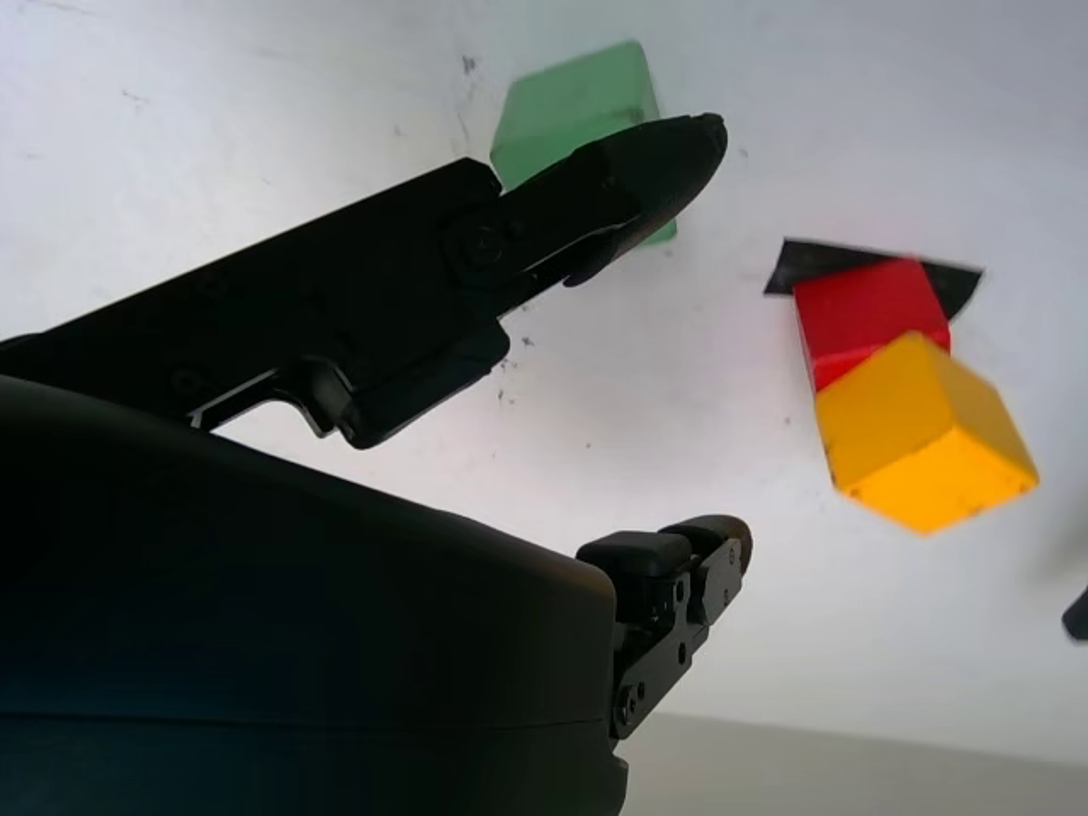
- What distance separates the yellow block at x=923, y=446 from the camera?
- 21.5 centimetres.
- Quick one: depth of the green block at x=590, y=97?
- 19.7 centimetres.
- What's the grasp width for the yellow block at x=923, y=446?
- 6.6 centimetres.
